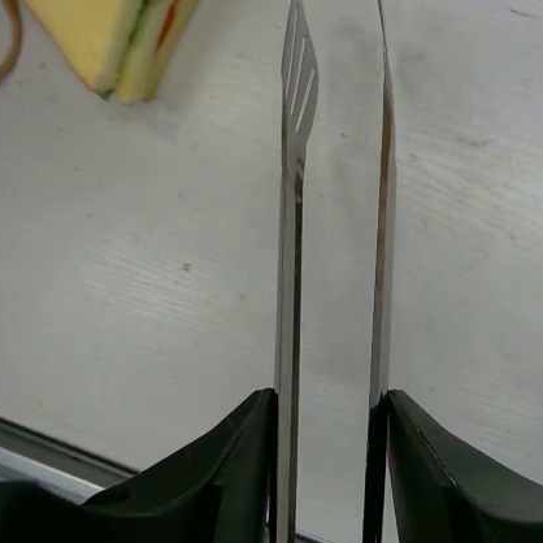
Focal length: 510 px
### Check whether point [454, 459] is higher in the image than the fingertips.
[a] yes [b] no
b

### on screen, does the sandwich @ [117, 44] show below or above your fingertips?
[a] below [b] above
b

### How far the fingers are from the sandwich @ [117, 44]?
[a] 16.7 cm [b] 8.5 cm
a

